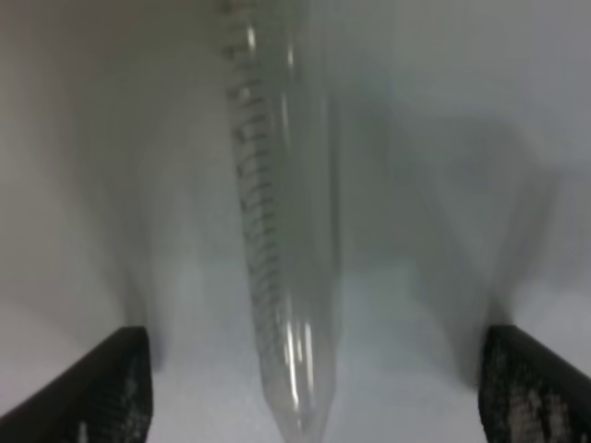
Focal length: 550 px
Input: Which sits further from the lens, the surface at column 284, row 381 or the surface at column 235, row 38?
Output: the surface at column 284, row 381
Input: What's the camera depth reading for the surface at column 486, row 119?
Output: 10.3 cm
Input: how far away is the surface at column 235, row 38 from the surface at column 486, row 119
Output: 4.8 cm
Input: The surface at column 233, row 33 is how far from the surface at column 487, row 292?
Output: 7.2 cm
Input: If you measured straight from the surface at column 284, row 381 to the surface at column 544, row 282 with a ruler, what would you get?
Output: 6.0 cm
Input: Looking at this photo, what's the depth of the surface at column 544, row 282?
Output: 11.5 cm
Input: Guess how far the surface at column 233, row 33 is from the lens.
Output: 10.0 cm
